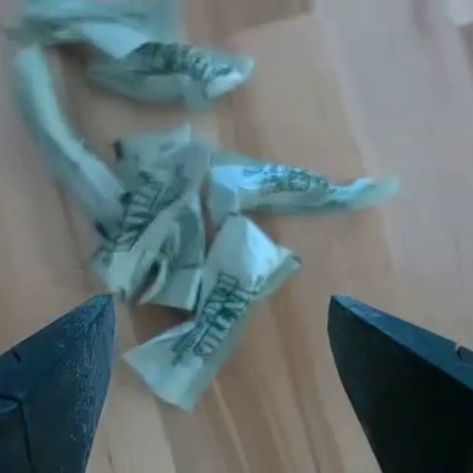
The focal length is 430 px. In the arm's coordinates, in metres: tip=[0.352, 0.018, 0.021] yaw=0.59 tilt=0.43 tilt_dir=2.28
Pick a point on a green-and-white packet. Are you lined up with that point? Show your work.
Green-and-white packet: pixel (178, 360)
Going straight down, the gripper lands at: (221, 303)
Gap right in the picture ≈ -0.013 m
Gap up in the picture ≈ -0.018 m
Picture right, in the arm's axes = (cos(yaw), sin(yaw)) = (cos(0.59), sin(0.59)) = (0.831, 0.556)
Picture up, in the arm's axes = (-sin(yaw), cos(yaw)) = (-0.556, 0.831)
Move = gap right × picture right + gap up × picture up = -0.013 × (0.831, 0.556) + (-0.018) × (-0.556, 0.831) = (-0.001, -0.022) m
Goal = tip + move = (0.352, 0.018) + (-0.001, -0.022) = (0.351, -0.004) m
Distance to move = √((-0.001)² + (-0.022)²) = 0.022 m
Lined up (within 0.02 m)? 0.022 ≥ 0.02, so no
